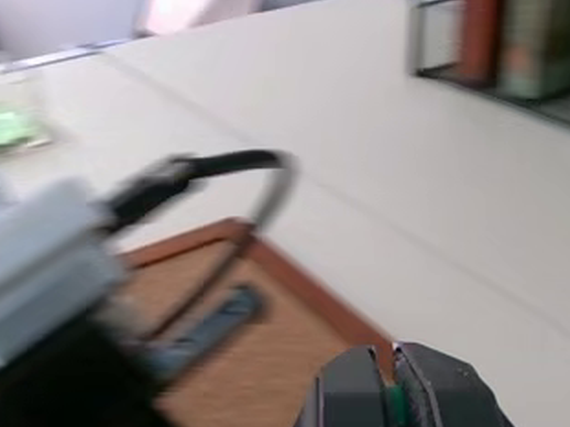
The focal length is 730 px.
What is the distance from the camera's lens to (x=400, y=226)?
0.425 metres

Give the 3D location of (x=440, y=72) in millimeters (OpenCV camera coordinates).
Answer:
(135, -120, 638)

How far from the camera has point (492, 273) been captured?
0.376 meters

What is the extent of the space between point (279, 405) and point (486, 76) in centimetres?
39.0

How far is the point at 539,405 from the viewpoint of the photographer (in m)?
0.291

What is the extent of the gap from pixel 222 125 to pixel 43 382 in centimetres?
42.6

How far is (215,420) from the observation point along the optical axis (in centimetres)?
29.0

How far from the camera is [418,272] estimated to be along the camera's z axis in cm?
38.1

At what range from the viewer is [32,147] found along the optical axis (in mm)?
552

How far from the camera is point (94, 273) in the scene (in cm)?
14.8

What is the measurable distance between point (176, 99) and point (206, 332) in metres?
0.449

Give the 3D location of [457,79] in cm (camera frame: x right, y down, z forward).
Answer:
(14.6, -11.2, 62.4)

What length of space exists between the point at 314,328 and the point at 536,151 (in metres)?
0.252

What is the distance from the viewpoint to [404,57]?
2.252 feet

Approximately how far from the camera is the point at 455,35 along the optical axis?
0.597 m

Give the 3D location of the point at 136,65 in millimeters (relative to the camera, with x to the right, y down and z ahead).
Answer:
(-139, -137, 704)

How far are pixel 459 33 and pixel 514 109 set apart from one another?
0.077 metres
